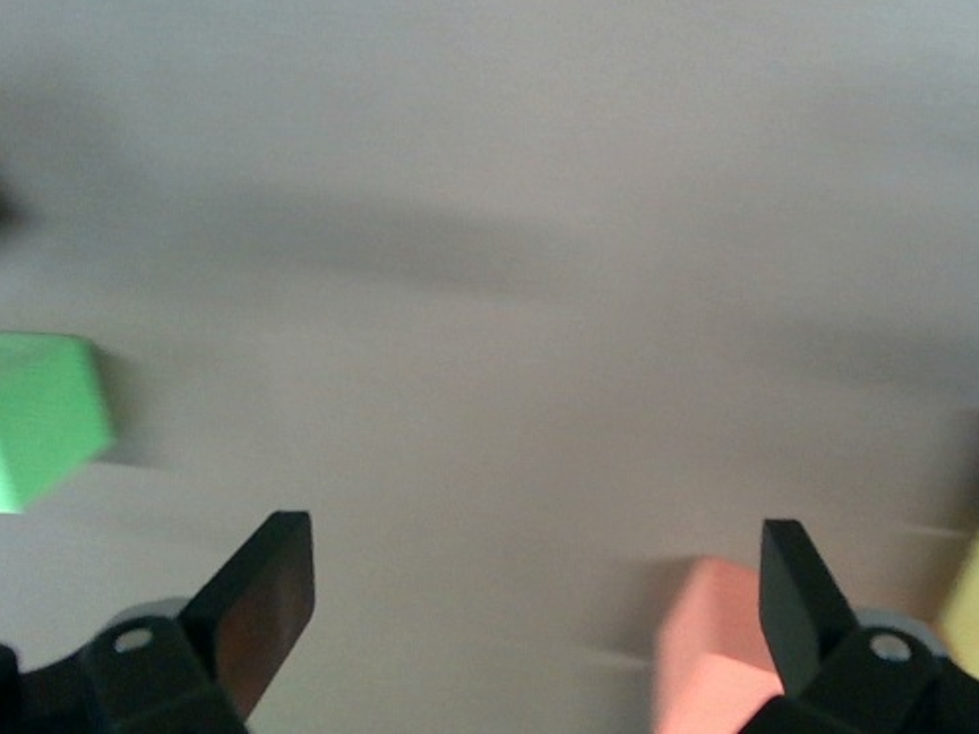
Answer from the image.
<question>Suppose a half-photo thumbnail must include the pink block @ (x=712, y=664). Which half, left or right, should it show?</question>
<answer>right</answer>
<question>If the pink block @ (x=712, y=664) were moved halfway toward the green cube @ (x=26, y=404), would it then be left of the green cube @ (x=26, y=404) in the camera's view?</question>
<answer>no</answer>
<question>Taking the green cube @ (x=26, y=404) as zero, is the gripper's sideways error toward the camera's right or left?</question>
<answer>right</answer>
